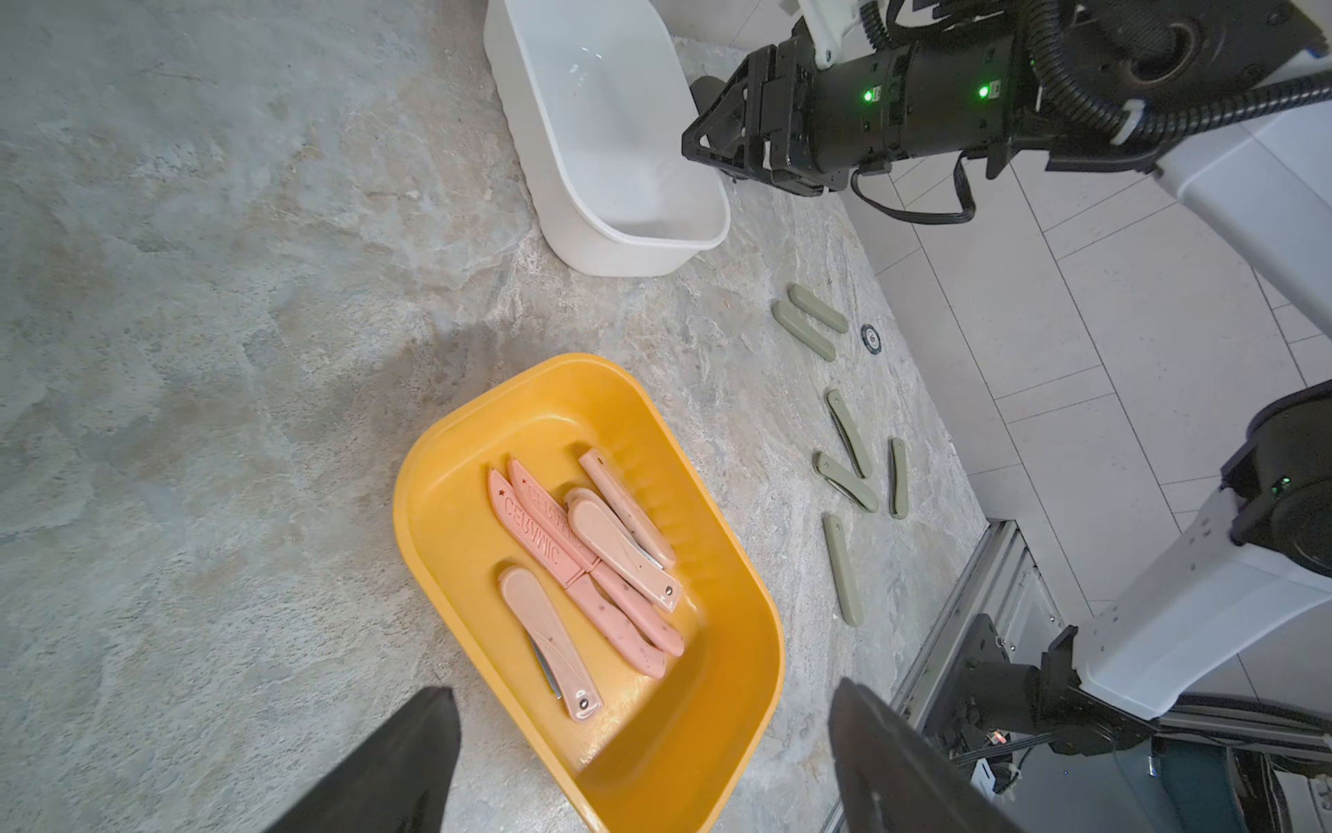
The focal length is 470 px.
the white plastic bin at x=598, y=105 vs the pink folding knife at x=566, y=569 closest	the pink folding knife
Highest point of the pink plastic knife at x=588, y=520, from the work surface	2.5 centimetres
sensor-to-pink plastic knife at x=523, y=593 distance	26.8 centimetres
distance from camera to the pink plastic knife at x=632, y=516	31.6 centimetres
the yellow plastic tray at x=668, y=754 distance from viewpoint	28.7 centimetres
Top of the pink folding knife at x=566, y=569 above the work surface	1.6 centimetres
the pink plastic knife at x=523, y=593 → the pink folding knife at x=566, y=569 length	3.1 centimetres
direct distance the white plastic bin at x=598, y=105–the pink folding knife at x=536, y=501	35.9 centimetres
